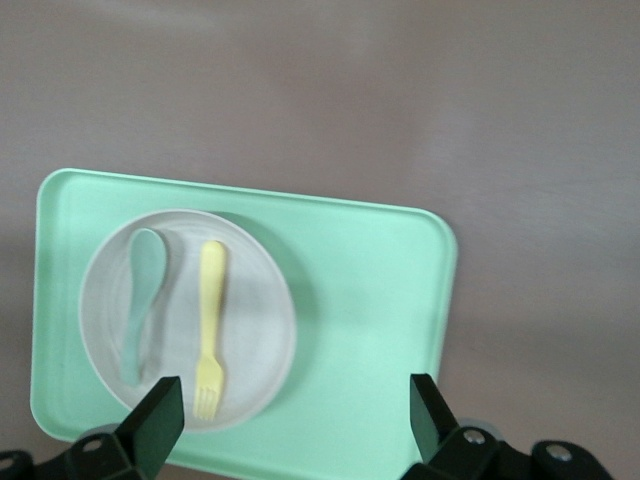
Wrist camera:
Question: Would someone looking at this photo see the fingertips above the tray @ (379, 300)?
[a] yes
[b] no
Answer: [b] no

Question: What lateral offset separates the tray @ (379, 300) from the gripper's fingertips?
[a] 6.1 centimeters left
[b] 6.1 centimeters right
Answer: [b] 6.1 centimeters right

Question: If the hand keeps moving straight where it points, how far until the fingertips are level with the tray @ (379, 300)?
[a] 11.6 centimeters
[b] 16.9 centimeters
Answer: [b] 16.9 centimeters

